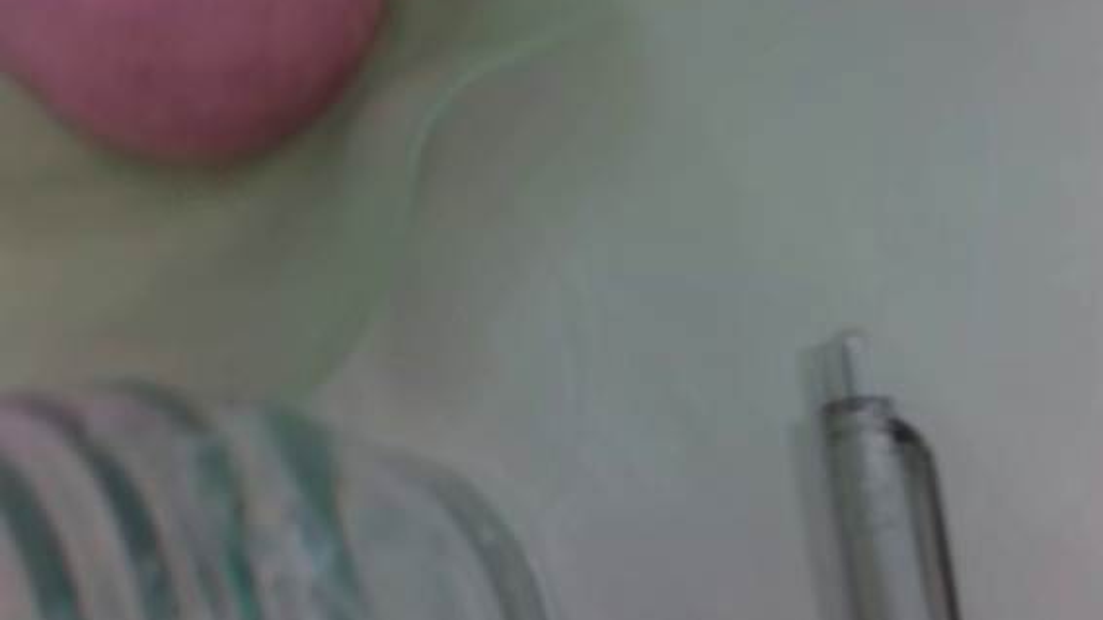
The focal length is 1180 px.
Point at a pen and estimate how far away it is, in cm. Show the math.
Position in the image: (899, 558)
Edges: (839, 510), (939, 493)
Size in pixels = √((939 - 839)² + (510 - 493)²) = 101 px
Real size ≈ 1.6 cm
Depth = focal length × real size / size in pixels = 1180 × 1.6 / 101 = 18.7 cm
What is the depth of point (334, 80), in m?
0.19
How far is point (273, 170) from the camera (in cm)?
20.4
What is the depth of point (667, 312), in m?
0.20
